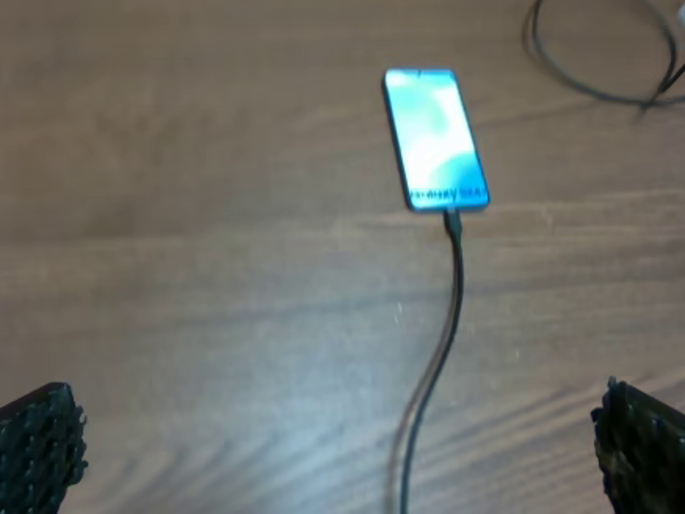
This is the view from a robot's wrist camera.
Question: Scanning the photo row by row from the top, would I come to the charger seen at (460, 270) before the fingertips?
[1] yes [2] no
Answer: [1] yes

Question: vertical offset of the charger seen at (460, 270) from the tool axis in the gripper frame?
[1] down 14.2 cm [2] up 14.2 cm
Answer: [1] down 14.2 cm

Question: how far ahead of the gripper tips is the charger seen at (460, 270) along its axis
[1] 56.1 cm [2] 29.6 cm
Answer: [2] 29.6 cm

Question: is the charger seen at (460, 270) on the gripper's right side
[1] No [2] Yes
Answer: [2] Yes

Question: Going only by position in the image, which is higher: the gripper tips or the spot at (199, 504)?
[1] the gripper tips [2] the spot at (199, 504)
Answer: [1] the gripper tips

